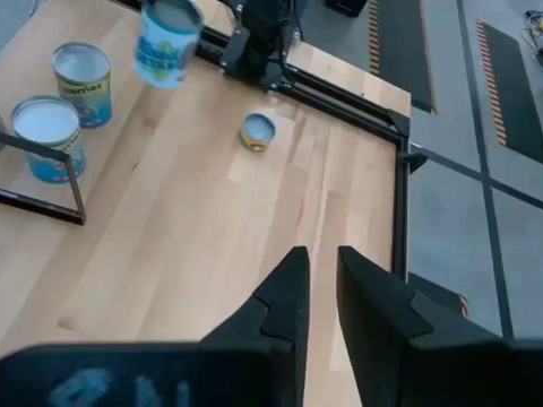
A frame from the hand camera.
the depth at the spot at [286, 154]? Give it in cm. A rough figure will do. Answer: 71 cm or so.
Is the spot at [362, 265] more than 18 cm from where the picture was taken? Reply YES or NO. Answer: NO
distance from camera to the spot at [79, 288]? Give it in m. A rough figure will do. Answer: Around 0.49 m.
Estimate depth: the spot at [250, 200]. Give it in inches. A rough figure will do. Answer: About 25 in.
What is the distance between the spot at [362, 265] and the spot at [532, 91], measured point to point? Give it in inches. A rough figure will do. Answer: Best guess: 149 in.
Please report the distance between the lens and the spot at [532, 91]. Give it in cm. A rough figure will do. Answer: 300 cm, roughly.
